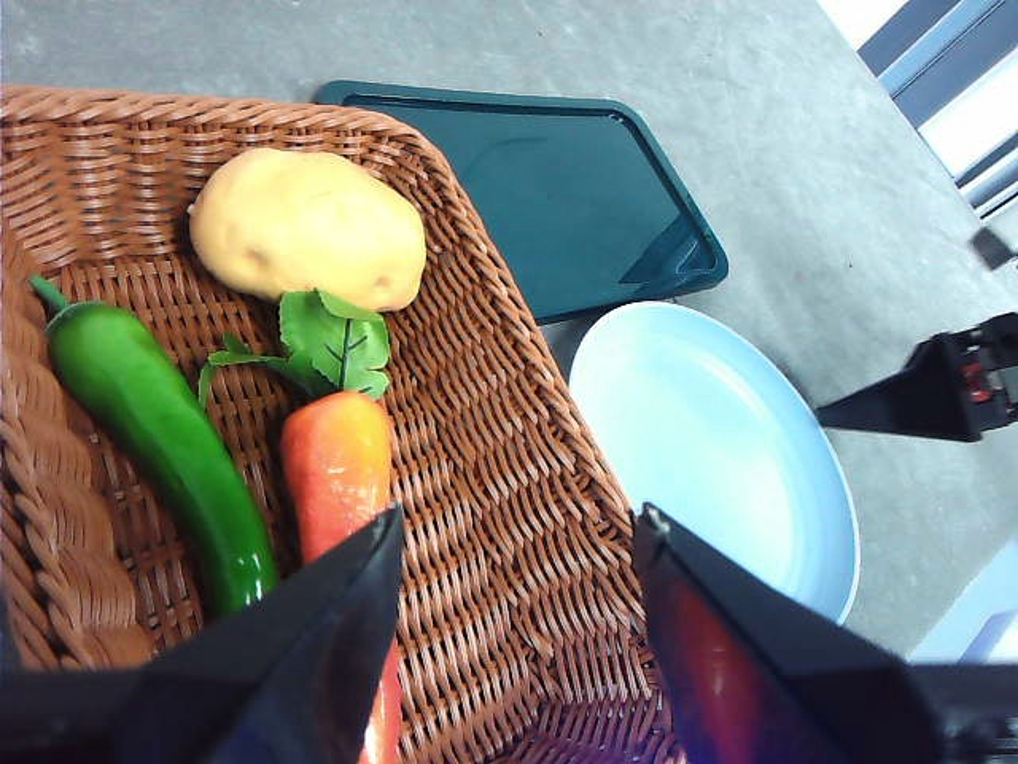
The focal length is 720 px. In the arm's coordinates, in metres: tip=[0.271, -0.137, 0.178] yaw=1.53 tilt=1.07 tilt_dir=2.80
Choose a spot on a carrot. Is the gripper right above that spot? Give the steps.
Carrot: pixel (338, 449)
Spot straight below the gripper: (288, 735)
Offset right in the image ~ -0.010 m (as if seen from straight overhead; perspective puts the point's pixel right of the landing spot)
Offset up in the image ~ 0.081 m
Image right, in the arm's axes = (cos(yaw), sin(yaw)) = (cos(1.53), sin(1.53)) = (0.041, 0.999)
Image up, in the arm's axes = (-sin(yaw), cos(yaw)) = (-0.999, 0.041)
Move = offset right * image right + offset up * image up = -0.010 * (0.041, 0.999) + 0.081 * (-0.999, 0.041) = (-0.081, -0.007) m
New position = tip + move = (0.271, -0.137) + (-0.081, -0.007) = (0.190, -0.144) m
Distance to move = sqrt((-0.081)**2 + (-0.007)**2) = 0.081 m
Lined up (within 0.02 m)? 0.081 >= 0.02, so no
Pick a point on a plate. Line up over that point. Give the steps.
Plate: pixel (705, 433)
Spot straight below the gripper: (288, 735)
Offset right in the image ~ 0.213 m
Offset up in the image ~ 0.180 m
Image right, in the arm's axes = (cos(yaw), sin(yaw)) = (cos(1.53), sin(1.53)) = (0.041, 0.999)
Image up, in the arm's axes = (-sin(yaw), cos(yaw)) = (-0.999, 0.041)
Move = offset right * image right + offset up * image up = 0.213 * (0.041, 0.999) + 0.180 * (-0.999, 0.041) = (-0.171, 0.220) m
New position = tip + move = (0.271, -0.137) + (-0.171, 0.220) = (0.100, 0.083) m
Distance to move = sqrt((-0.171)**2 + 0.220**2) = 0.279 m
Lined up before moving (within 0.02 m)? 0.279 >= 0.02, so no
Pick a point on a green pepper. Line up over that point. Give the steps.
Green pepper: pixel (112, 362)
Spot straight below the gripper: (288, 735)
Offset right in the image ~ -0.085 m
Offset up in the image ~ 0.095 m
Image right, in the arm's axes = (cos(yaw), sin(yaw)) = (cos(1.53), sin(1.53)) = (0.041, 0.999)
Image up, in the arm's axes = (-sin(yaw), cos(yaw)) = (-0.999, 0.041)
Move = offset right * image right + offset up * image up = -0.085 * (0.041, 0.999) + 0.095 * (-0.999, 0.041) = (-0.098, -0.081) m
New position = tip + move = (0.271, -0.137) + (-0.098, -0.081) = (0.173, -0.218) m
Distance to move = sqrt((-0.098)**2 + (-0.081)**2) = 0.127 m
Lined up before moving (within 0.02 m)? 0.127 >= 0.02, so no
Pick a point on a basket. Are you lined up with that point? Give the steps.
Basket: pixel (517, 470)
Spot straight below the gripper: (288, 735)
Offset right in the image ~ 0.067 m
Offset up in the image ~ 0.100 m
Image right, in the arm's axes = (cos(yaw), sin(yaw)) = (cos(1.53), sin(1.53)) = (0.041, 0.999)
Image up, in the arm's axes = (-sin(yaw), cos(yaw)) = (-0.999, 0.041)
Move = offset right * image right + offset up * image up = 0.067 * (0.041, 0.999) + 0.100 * (-0.999, 0.041) = (-0.097, 0.071) m
New position = tip + move = (0.271, -0.137) + (-0.097, 0.071) = (0.174, -0.066) m
Distance to move = sqrt((-0.097)**2 + 0.071**2) = 0.120 m
Lined up (within 0.02 m)? 0.120 >= 0.02, so no
